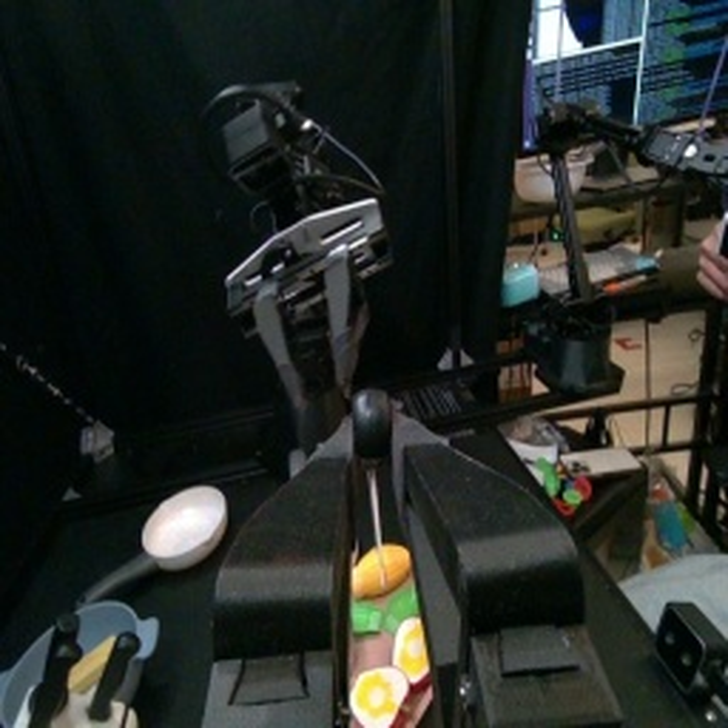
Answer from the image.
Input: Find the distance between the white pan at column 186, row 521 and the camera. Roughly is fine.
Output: 60 centimeters
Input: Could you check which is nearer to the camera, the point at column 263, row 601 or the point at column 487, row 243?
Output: The point at column 263, row 601
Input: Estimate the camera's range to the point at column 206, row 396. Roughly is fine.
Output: 86 centimeters
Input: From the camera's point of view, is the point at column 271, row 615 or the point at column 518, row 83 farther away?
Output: The point at column 518, row 83
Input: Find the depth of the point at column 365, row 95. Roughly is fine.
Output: 76 centimeters
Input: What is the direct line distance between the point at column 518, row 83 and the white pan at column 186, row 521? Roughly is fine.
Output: 75 centimeters
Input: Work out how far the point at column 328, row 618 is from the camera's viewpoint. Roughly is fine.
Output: 7 centimeters
